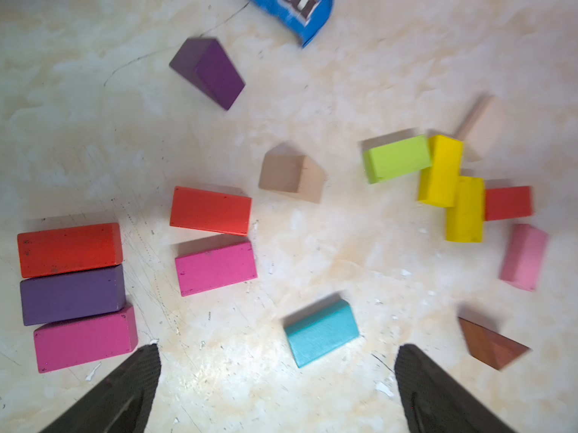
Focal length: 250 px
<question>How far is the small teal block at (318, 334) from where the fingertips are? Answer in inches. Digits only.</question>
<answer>5.2</answer>
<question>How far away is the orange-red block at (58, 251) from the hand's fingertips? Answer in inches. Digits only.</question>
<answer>6.9</answer>
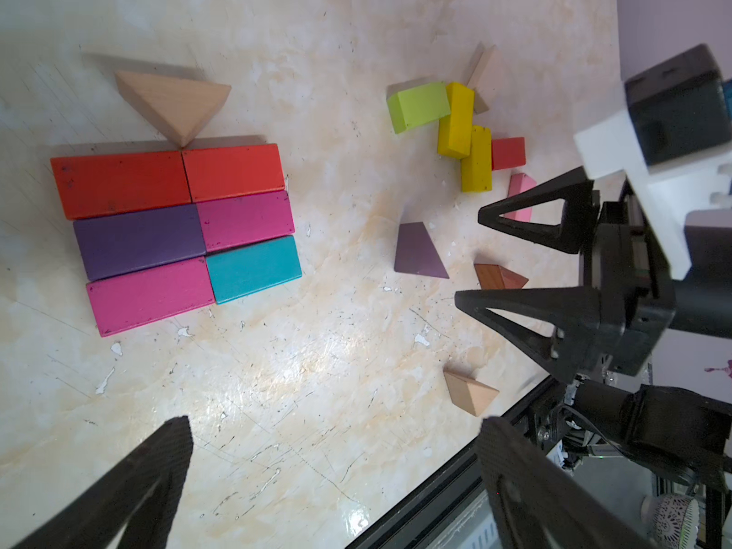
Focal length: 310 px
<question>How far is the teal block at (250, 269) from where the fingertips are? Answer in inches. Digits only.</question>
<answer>5.1</answer>
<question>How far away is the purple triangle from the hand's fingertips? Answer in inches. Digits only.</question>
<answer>7.4</answer>
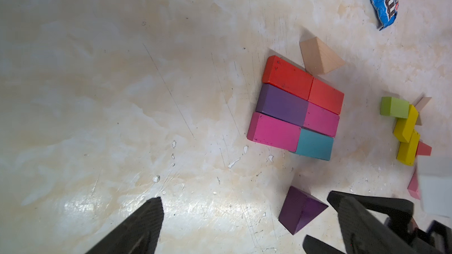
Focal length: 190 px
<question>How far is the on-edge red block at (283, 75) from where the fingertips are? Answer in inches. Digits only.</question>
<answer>5.6</answer>
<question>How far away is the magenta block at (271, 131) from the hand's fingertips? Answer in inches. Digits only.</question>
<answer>4.5</answer>
